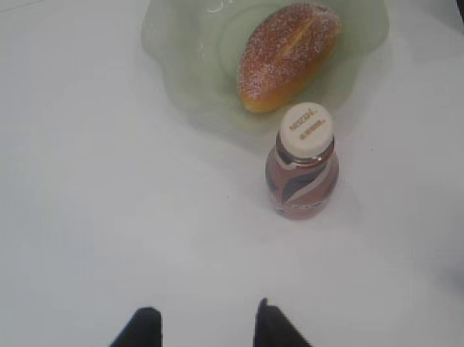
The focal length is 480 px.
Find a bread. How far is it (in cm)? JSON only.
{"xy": [289, 47], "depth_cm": 40.8}
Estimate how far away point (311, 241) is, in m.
0.435
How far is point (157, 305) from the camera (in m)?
0.450
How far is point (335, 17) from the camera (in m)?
0.430
